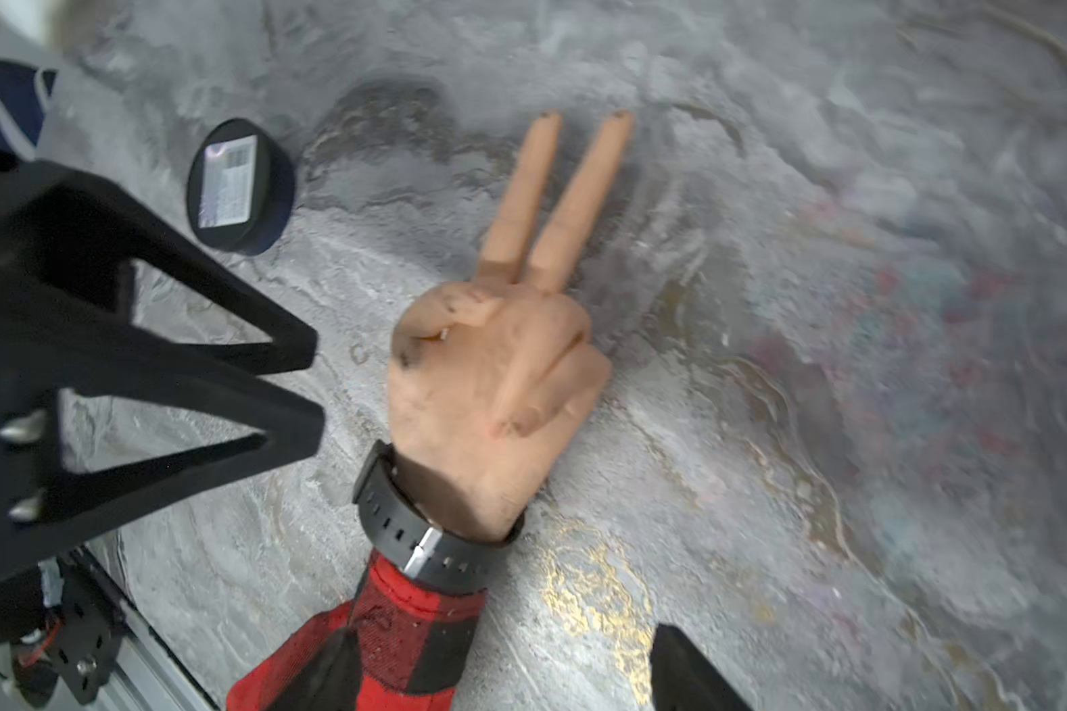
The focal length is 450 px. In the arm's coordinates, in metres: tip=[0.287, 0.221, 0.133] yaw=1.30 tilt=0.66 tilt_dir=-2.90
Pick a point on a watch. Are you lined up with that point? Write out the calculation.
Watch: pixel (444, 561)
Going straight down, the gripper lands at: (608, 541)
Offset right in the picture ~ -0.053 m
Offset up in the picture ~ 0.000 m
Picture right, in the arm's axes = (cos(yaw), sin(yaw)) = (cos(1.30), sin(1.30)) = (0.267, 0.964)
Picture up, in the arm's axes = (-sin(yaw), cos(yaw)) = (-0.964, 0.267)
Move = offset right * picture right + offset up * picture up = -0.053 * (0.267, 0.964) + 0.000 * (-0.964, 0.267) = (-0.014, -0.051) m
Target = tip + move = (0.287, 0.221) + (-0.014, -0.051) = (0.273, 0.170) m
Length of the move = sqrt((-0.014)**2 + (-0.051)**2) = 0.053 m
Lined up (within 0.02 m)? 0.053 >= 0.02, so no
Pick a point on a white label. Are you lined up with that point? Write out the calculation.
White label: pixel (232, 156)
Going straight down, the gripper lands at: (608, 541)
Offset right in the picture ~ -0.232 m
Offset up in the picture ~ 0.216 m
Picture right, in the arm's axes = (cos(yaw), sin(yaw)) = (cos(1.30), sin(1.30)) = (0.267, 0.964)
Picture up, in the arm's axes = (-sin(yaw), cos(yaw)) = (-0.964, 0.267)
Move = offset right * picture right + offset up * picture up = -0.232 * (0.267, 0.964) + 0.216 * (-0.964, 0.267) = (-0.270, -0.166) m
Target = tip + move = (0.287, 0.221) + (-0.270, -0.166) = (0.017, 0.055) m
Length of the move = sqrt((-0.270)**2 + (-0.166)**2) = 0.317 m
Lined up (within 0.02 m)? 0.317 >= 0.02, so no
